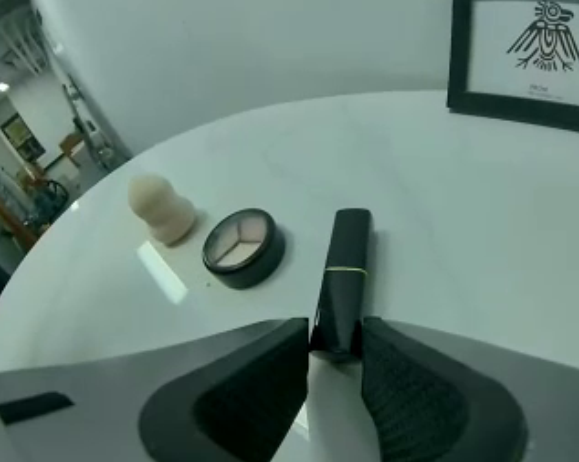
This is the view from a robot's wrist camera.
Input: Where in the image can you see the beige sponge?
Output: (x=161, y=205)
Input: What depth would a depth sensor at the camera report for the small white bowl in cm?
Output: No small white bowl visible
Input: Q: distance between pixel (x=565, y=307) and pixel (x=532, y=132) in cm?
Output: About 13.6 cm
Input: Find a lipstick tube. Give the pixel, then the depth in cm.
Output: (x=344, y=262), 13.9 cm
